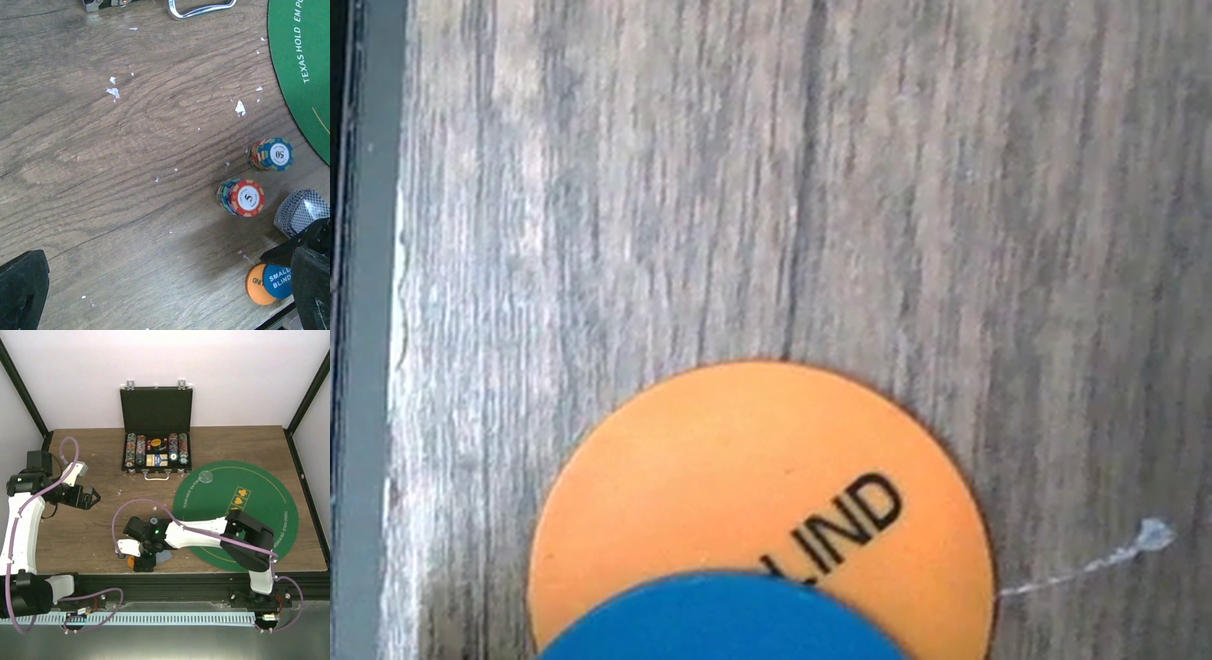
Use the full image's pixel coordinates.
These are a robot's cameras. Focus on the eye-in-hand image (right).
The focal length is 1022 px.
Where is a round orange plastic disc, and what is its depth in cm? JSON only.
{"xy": [751, 494], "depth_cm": 10.7}
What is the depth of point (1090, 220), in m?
0.107
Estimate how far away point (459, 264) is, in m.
0.111
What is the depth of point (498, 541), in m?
0.112
